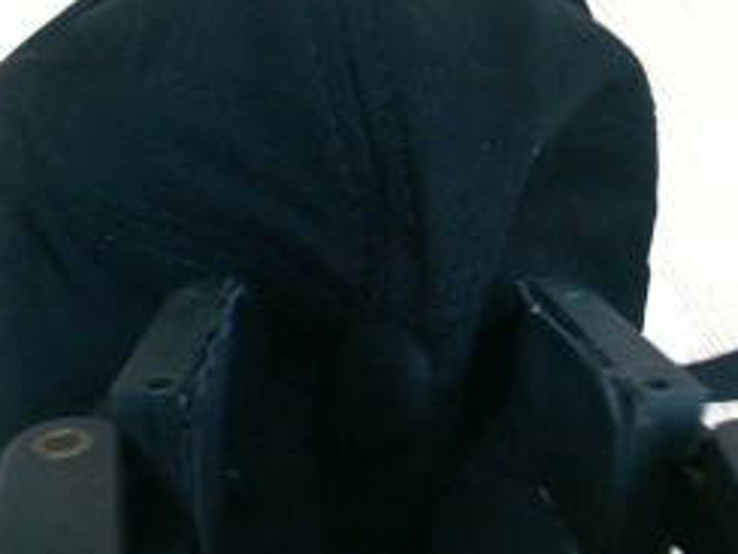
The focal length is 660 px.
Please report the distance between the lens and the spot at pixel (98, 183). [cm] 9.4
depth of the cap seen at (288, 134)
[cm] 9.0
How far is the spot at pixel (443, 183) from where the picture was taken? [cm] 8.8
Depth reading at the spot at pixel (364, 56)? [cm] 8.9
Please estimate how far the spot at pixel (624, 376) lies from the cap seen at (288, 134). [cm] 5.2
